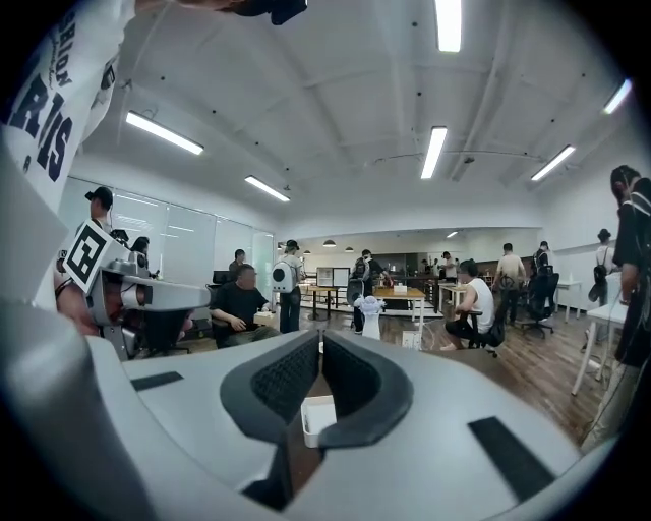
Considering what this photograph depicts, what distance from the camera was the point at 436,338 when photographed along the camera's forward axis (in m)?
2.114

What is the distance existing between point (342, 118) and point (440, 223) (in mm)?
3114

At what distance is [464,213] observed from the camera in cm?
287.1

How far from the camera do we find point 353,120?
7.199ft

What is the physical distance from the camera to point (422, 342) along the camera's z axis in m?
2.067

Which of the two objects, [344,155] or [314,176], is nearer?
[344,155]

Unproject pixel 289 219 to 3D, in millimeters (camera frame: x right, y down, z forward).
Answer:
(-1124, -1271, 4962)

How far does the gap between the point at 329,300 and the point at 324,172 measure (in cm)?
330.5

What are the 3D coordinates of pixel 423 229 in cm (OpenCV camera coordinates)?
(240.6, -67.4, 328.2)

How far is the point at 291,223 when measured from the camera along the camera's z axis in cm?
490.7

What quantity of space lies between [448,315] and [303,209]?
16.627 ft

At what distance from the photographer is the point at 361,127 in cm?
233.4

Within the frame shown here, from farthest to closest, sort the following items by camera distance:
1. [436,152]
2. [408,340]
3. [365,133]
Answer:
[365,133], [436,152], [408,340]

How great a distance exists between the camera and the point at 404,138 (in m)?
2.373

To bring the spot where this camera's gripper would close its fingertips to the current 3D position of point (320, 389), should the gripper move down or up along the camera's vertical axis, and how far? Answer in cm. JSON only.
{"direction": "down", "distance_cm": 43.8}

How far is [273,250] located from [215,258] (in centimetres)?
200.8

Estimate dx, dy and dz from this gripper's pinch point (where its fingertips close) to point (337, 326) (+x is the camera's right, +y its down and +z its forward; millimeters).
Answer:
(302, 1404, 2995)

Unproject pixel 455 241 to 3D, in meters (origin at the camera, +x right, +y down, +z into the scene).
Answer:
(4.696, -0.566, 4.487)

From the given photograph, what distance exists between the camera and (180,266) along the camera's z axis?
2.405 metres

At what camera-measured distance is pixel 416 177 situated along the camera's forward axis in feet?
11.190

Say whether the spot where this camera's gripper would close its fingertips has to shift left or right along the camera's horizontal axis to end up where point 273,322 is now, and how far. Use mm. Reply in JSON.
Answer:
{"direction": "left", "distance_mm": 508}

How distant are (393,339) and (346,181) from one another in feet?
13.472

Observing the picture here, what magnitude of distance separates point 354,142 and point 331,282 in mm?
3088

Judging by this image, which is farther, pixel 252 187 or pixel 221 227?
pixel 252 187

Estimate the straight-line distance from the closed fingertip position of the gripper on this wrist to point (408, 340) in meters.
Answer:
0.765

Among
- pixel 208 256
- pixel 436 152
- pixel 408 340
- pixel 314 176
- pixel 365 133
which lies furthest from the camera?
pixel 314 176
